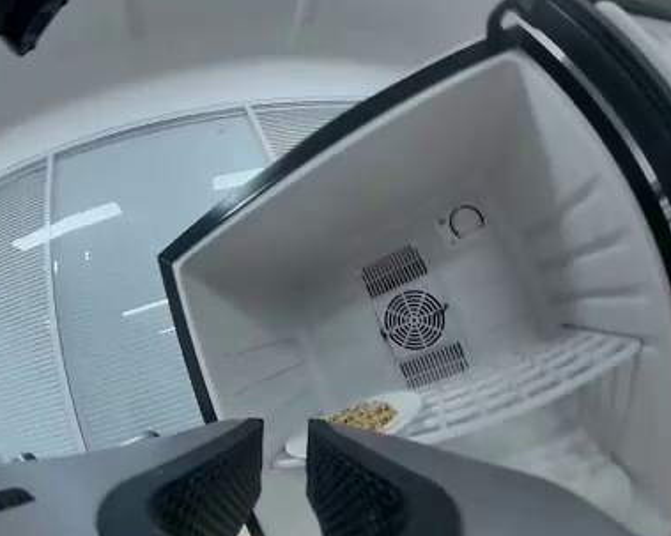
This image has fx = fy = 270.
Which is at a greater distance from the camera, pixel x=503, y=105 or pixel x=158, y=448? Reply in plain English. Measured from the camera, the farther of pixel x=503, y=105 and pixel x=158, y=448 is pixel x=503, y=105.
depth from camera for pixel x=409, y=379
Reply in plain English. From the lens, pixel x=409, y=379 is about 14.4in away.
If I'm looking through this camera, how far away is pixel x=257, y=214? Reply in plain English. The z-distance from the camera to pixel x=257, y=214 is 9.2in.
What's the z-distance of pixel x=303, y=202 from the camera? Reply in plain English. From where the picture was taken, pixel x=303, y=202 is about 9.6in away.
